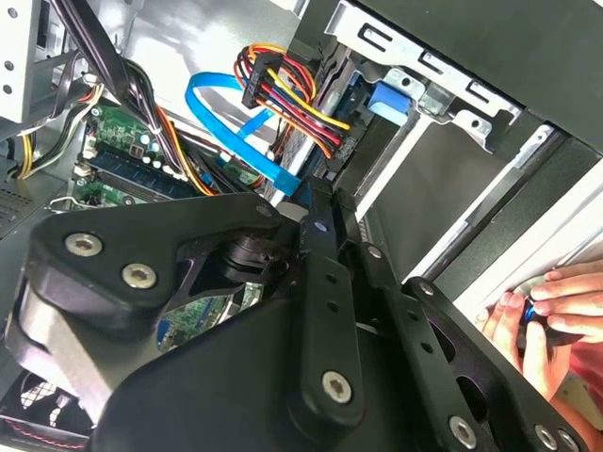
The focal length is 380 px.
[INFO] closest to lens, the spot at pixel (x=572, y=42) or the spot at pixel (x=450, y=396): The spot at pixel (x=450, y=396)
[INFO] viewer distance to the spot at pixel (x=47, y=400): 0.32 m
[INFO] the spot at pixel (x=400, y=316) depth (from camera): 0.09 m
